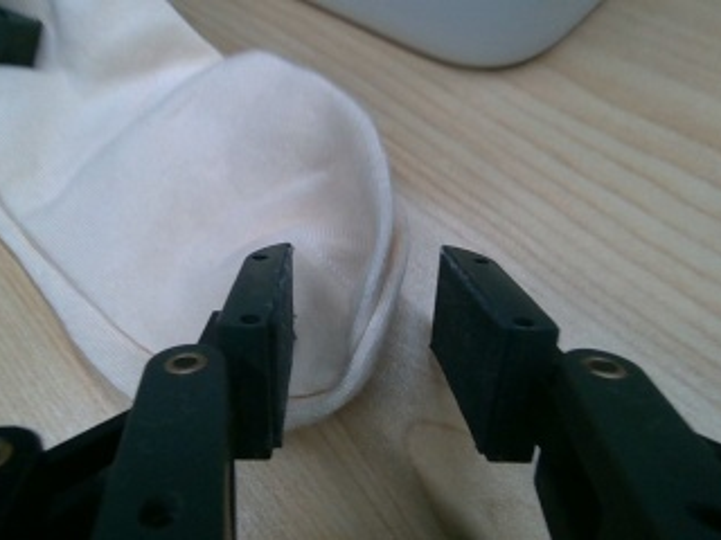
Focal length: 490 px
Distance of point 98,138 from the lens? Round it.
Estimated at 14 cm.

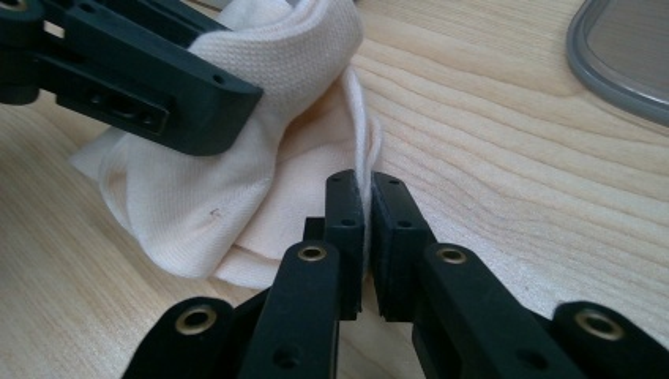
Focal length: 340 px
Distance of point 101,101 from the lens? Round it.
Estimated at 7 cm.

